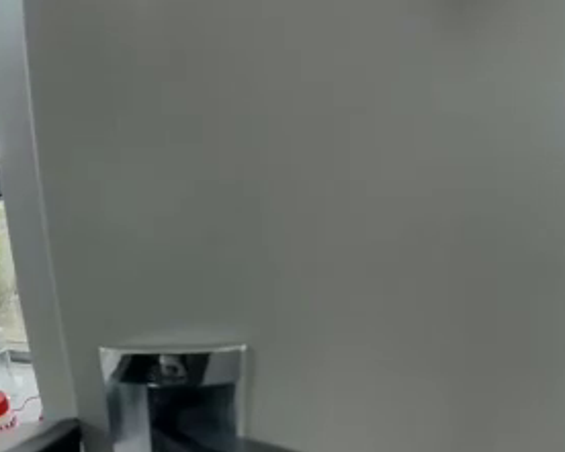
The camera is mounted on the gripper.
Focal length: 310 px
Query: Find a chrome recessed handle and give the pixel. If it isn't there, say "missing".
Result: 175,379
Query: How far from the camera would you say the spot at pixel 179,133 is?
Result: The spot at pixel 179,133 sits 9.1 cm from the camera.
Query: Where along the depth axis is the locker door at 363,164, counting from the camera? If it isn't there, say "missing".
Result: The estimated depth of the locker door at 363,164 from the camera is 10.1 cm.
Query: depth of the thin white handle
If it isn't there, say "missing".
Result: missing
